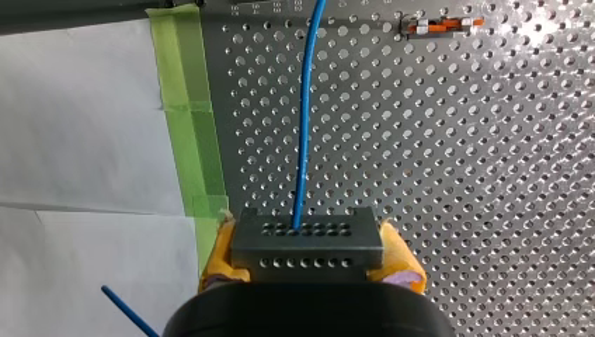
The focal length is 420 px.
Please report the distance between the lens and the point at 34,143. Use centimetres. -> 47.2
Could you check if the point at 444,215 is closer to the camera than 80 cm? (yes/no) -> yes
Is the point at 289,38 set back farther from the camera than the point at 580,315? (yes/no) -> no
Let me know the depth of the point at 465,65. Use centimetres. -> 39.0
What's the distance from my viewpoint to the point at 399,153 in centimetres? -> 42.5
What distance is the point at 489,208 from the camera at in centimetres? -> 43.4
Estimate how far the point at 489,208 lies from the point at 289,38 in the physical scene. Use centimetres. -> 26.2
